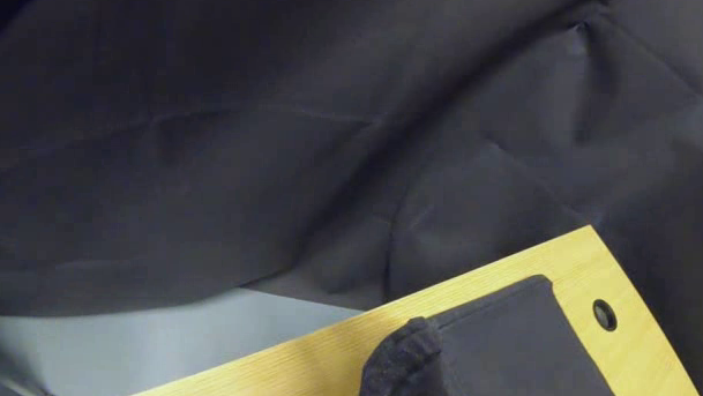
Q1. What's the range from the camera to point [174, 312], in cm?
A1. ~96.1cm

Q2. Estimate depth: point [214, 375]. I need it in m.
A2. ~0.256m

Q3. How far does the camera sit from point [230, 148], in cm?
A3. ~64.3cm

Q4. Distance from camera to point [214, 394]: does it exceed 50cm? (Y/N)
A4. N

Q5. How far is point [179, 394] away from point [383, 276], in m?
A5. ~0.781m

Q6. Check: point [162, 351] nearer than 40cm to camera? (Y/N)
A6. N

